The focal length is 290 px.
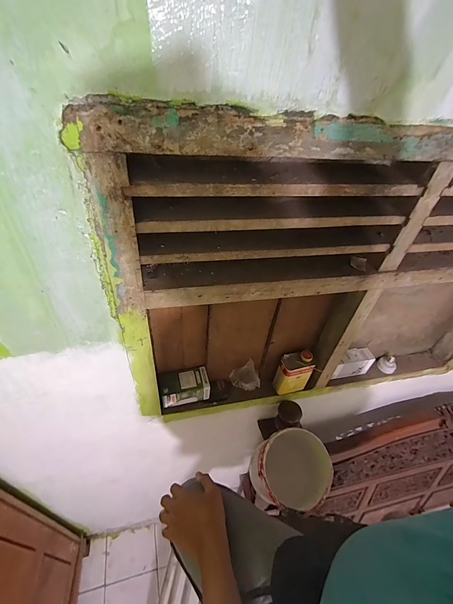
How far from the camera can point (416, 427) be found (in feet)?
4.555

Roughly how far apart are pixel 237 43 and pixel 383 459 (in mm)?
1728

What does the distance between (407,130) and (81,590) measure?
285.4 cm

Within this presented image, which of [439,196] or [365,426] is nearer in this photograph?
[439,196]

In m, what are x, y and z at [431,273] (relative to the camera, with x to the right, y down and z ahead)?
(0.537, -0.075, 0.768)

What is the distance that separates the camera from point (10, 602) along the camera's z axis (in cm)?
108.6

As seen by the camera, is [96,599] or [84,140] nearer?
[84,140]

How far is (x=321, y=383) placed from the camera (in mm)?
1109

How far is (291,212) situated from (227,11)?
347mm

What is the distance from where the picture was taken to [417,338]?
121.4cm

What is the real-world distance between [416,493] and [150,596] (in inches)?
72.50

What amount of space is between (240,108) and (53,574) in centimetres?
209.8

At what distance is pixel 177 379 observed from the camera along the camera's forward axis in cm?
95.7

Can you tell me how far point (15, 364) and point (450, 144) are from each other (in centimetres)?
98.3

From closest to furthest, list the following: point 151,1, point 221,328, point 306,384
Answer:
point 151,1, point 221,328, point 306,384

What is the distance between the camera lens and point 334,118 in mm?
440

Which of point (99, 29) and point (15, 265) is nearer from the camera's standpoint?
point (99, 29)

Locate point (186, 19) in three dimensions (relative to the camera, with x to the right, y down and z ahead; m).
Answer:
(-0.046, -0.320, 0.331)

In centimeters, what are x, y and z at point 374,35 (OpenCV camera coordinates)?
(19.2, -34.6, 38.0)

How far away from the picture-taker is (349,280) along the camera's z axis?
2.297ft

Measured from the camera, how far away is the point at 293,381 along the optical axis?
1092 millimetres

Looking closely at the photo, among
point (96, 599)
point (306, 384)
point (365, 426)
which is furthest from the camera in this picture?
point (96, 599)

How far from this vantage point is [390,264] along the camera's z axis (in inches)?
27.76
